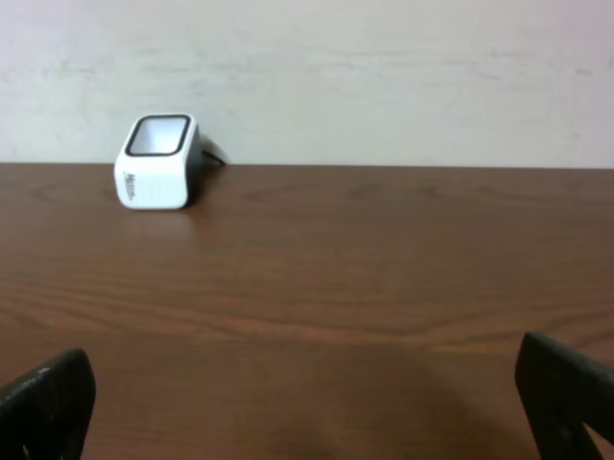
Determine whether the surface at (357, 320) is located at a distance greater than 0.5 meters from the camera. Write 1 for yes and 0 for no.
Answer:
0
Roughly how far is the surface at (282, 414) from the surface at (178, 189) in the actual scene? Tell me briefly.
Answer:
0.308 meters
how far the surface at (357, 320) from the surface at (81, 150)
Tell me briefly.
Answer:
Estimated: 0.526 meters.
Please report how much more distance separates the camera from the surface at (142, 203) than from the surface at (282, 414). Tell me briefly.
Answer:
0.231 meters.
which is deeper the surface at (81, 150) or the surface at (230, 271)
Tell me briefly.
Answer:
The surface at (81, 150) is further away.
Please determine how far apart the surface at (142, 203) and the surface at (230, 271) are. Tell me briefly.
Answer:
~0.178 meters
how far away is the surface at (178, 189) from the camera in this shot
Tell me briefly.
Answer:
Around 0.487 meters.
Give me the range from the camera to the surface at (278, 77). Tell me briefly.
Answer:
That's 0.550 meters.
